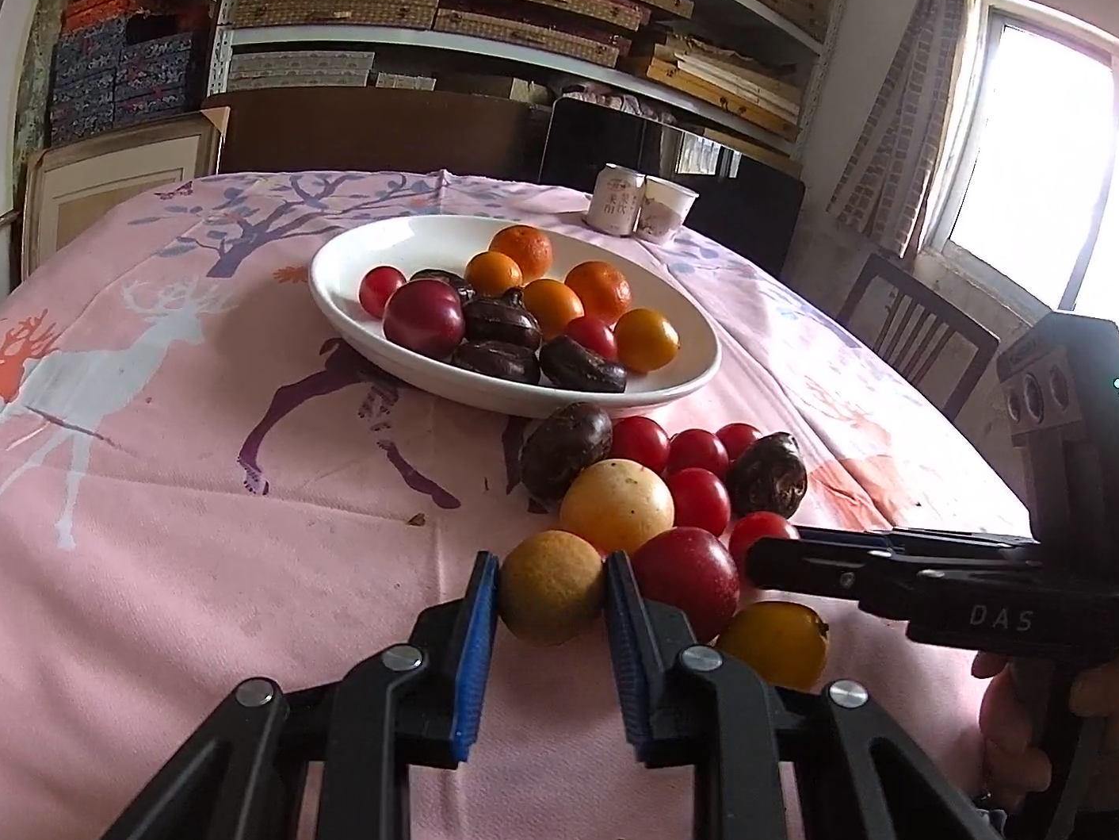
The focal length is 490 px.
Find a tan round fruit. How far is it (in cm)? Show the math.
Position in the image: (554, 574)
Opposite edges: (551, 530), (551, 645)
Span in pixels = 645 - 530 = 115 px
Actual span ≈ 2.9 cm
Depth = focal length * actual span / span in pixels = 490 * 2.9 / 115 = 12.4 cm
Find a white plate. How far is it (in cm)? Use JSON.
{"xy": [422, 241], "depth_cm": 33.9}
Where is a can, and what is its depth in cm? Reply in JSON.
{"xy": [620, 187], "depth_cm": 55.5}
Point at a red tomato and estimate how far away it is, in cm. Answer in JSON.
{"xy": [699, 495], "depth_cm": 18.7}
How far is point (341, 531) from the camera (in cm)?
15.9
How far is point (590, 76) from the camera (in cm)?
111.3
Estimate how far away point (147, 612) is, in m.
0.107
